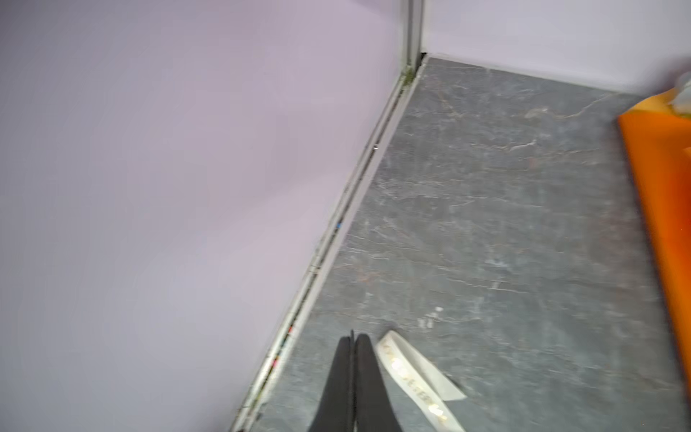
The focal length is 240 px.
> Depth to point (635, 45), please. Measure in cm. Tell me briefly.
The distance between the lens and point (635, 45) is 34.9 cm.
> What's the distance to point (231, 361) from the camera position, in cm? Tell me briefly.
The estimated depth of point (231, 361) from the camera is 30.8 cm.
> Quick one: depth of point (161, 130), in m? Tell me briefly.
Point (161, 130) has a depth from the camera of 0.156 m.
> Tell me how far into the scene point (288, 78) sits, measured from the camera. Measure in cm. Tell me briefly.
The distance between the lens and point (288, 78) is 23.7 cm.
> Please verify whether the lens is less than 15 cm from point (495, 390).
no
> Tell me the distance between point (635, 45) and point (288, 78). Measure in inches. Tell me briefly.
Measured point to point, point (635, 45) and point (288, 78) are 19.5 in apart.
